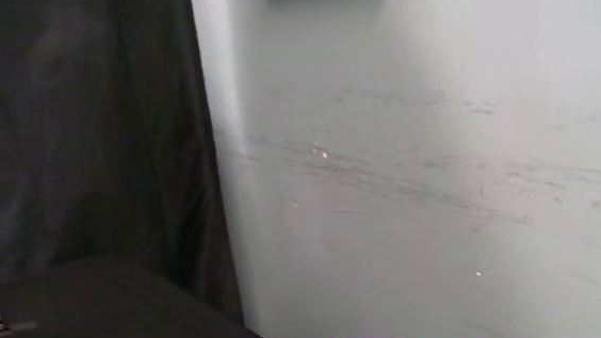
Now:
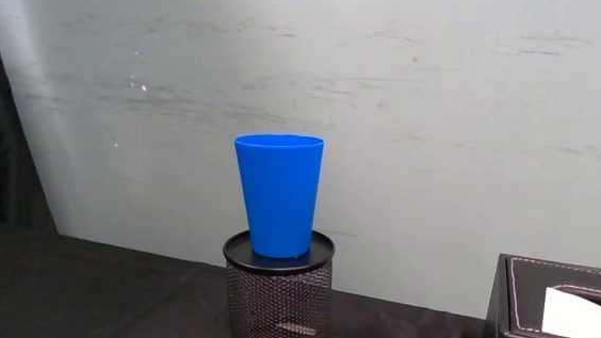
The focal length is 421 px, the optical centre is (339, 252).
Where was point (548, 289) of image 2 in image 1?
out of view
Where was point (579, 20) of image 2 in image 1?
out of view
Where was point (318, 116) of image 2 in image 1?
[508, 206]
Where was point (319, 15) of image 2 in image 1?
[526, 90]
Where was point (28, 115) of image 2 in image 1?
[229, 169]
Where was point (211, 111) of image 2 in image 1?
[387, 185]
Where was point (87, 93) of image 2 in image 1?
[276, 155]
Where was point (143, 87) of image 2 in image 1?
[324, 155]
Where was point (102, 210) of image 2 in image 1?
[276, 261]
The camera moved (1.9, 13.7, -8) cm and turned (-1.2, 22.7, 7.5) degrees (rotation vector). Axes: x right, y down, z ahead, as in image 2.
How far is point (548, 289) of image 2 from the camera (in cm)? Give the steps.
Match in image 1: out of view, so can't triangulate
Depth ≈ 27.6 cm
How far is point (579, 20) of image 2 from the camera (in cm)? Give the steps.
Match in image 1: out of view, so can't triangulate
Depth ≈ 55.1 cm
